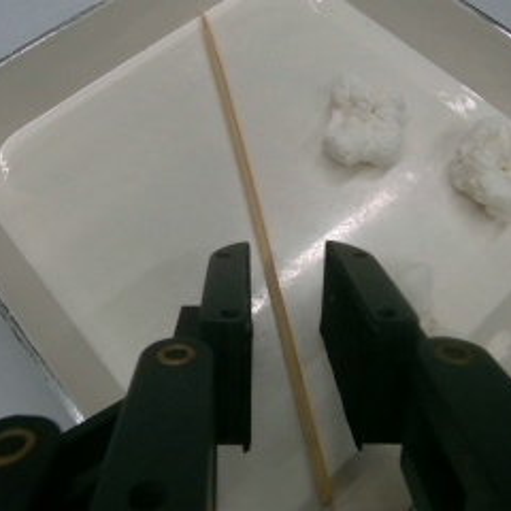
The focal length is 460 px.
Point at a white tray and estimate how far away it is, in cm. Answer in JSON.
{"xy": [79, 175], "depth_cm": 13.3}
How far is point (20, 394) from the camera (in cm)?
11.1
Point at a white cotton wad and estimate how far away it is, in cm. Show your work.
Location: (363, 141)
Edge pixels: (332, 117), (401, 129)
Apparent size = √((401 - 332)² + (129 - 117)²) = 70 px
Actual size ≈ 1.9 cm
Distance = focal length × actual size / apparent size = 460 × 1.9 / 70 = 12.5 cm
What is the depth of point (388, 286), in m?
0.08
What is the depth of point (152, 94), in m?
0.14
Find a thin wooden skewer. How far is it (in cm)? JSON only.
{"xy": [297, 377], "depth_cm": 10.9}
